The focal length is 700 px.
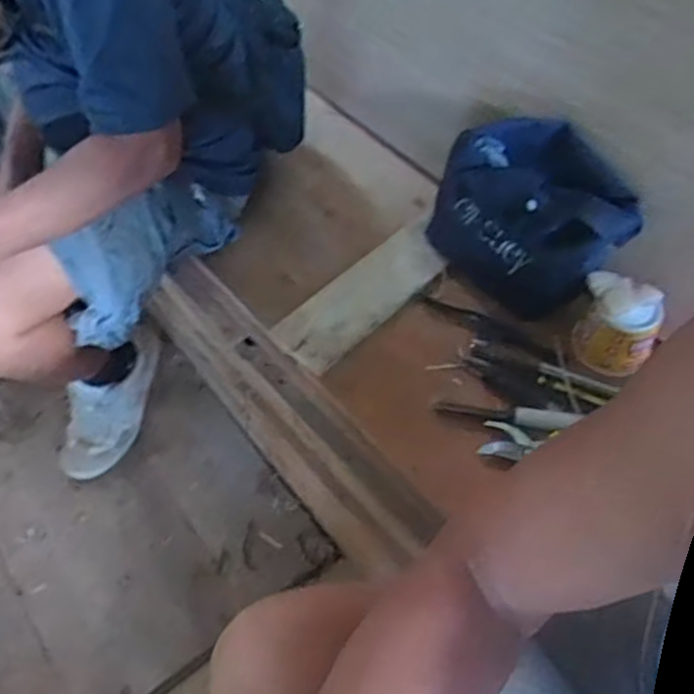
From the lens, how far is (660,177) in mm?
780

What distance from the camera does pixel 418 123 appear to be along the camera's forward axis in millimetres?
988

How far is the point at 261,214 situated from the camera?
96.1cm

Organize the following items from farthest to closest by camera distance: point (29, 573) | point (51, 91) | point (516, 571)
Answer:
point (29, 573), point (51, 91), point (516, 571)

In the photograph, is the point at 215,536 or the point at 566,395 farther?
the point at 215,536

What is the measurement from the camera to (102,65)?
628mm

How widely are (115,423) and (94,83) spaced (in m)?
0.56

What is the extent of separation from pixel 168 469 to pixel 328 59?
2.206 feet

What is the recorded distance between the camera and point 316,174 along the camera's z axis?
100.7 centimetres

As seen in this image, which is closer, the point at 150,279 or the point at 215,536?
the point at 150,279

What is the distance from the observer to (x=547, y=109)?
82.8cm

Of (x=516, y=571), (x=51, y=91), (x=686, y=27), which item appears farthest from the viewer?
(x=51, y=91)

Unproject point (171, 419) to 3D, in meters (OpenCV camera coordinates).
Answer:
(-0.281, 0.115, 1.122)

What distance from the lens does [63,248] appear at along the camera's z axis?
74.1 cm

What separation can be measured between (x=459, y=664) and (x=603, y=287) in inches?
20.84

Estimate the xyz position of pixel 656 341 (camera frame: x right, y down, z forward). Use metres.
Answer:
(0.358, -0.006, 0.812)

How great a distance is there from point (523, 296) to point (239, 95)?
0.43 m

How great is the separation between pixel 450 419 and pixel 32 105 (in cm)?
60.4

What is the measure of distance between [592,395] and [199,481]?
1.924ft

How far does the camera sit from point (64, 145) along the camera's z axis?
2.749 feet

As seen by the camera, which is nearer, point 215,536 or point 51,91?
point 51,91

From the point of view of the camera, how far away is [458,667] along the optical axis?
15.58 inches

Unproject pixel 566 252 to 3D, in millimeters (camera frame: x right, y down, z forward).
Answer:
(246, -106, 789)
